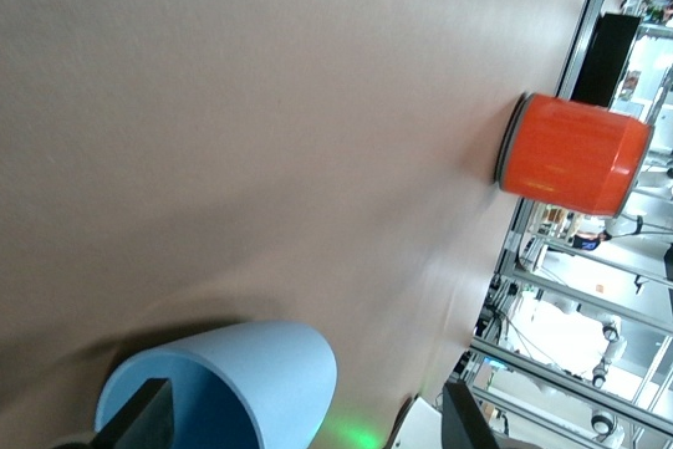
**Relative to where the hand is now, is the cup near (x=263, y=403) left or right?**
left

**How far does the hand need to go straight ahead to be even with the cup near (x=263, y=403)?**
~0.7 inches

